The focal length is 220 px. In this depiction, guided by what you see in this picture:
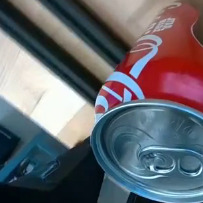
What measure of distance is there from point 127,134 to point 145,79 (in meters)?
0.022

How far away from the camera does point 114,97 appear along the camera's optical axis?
0.244ft

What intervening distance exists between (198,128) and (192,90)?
0.013 metres

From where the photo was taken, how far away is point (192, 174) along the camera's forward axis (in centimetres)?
7.6

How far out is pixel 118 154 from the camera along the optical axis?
86 mm

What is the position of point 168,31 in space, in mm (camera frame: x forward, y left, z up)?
(90, -29, 30)

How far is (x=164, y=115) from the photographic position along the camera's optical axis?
0.226 ft

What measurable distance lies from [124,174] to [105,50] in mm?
129

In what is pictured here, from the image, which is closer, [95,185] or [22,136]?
[95,185]

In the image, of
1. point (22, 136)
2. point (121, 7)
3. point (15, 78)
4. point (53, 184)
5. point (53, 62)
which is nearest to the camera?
point (53, 184)

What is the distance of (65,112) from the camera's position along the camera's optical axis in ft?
0.966

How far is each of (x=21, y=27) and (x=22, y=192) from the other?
0.629 feet

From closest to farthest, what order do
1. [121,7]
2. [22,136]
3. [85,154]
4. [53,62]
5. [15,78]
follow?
[85,154] < [121,7] < [53,62] < [15,78] < [22,136]

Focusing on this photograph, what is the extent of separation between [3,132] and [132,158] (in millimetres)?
2209

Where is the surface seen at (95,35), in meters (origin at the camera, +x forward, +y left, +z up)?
(0.190, 0.004, 0.057)

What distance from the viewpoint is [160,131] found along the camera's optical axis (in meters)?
0.072

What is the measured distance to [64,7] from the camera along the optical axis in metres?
0.192

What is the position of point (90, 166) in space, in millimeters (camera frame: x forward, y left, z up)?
(82, 4, -25)

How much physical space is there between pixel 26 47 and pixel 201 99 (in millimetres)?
193

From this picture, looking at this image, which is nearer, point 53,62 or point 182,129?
point 182,129

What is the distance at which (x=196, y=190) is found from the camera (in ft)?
0.257

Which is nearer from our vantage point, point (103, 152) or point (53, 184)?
point (53, 184)

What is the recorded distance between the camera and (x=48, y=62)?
22.3cm
